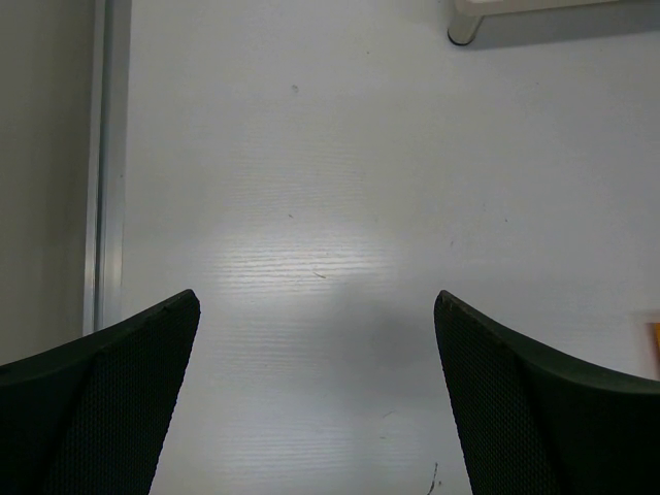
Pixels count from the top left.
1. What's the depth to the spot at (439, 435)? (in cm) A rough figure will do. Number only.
33
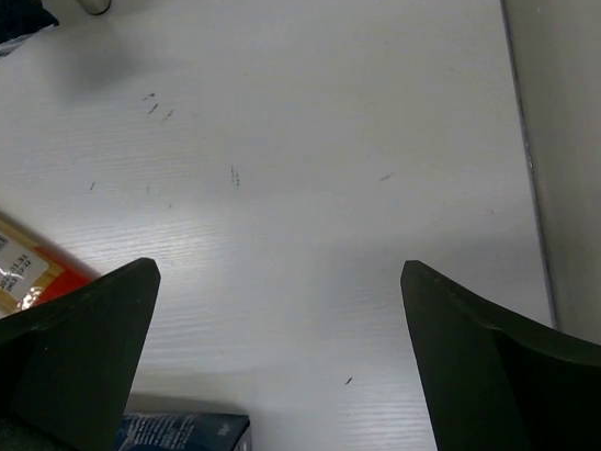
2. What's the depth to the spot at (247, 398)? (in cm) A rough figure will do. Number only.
33
